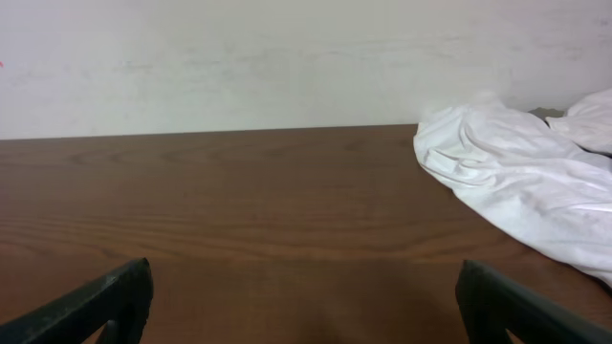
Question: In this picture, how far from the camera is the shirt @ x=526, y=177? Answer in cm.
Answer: Approximately 36.5 cm.

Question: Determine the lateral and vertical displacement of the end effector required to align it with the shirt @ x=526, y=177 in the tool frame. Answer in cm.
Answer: 26.3 cm right, 8.8 cm down.

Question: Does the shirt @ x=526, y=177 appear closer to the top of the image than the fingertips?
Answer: Yes.

